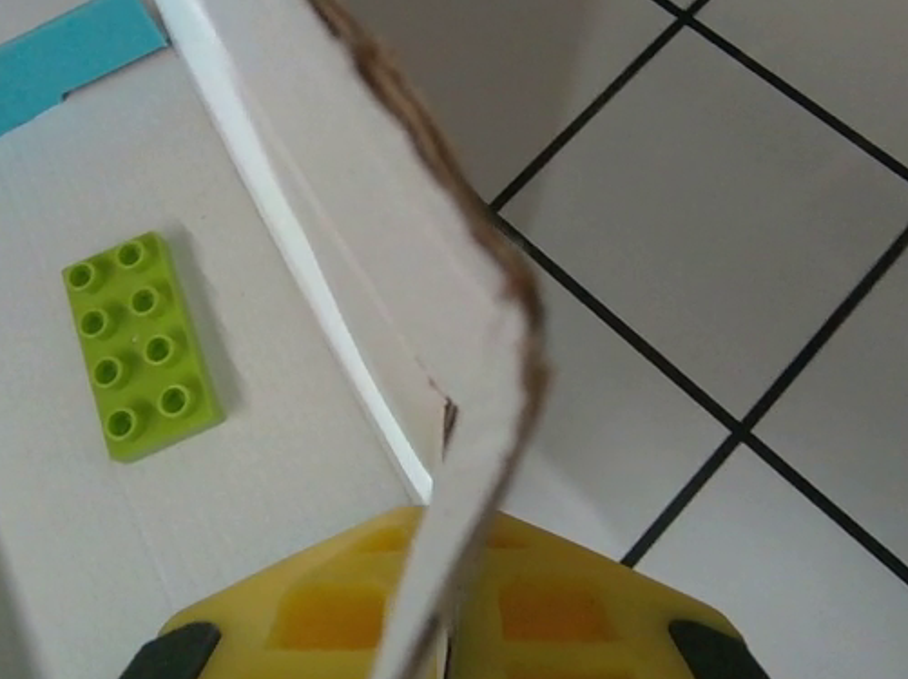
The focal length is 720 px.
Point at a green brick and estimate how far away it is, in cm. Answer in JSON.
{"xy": [142, 339], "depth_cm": 21.5}
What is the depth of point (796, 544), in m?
0.196
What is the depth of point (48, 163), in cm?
24.8
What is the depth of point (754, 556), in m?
0.196
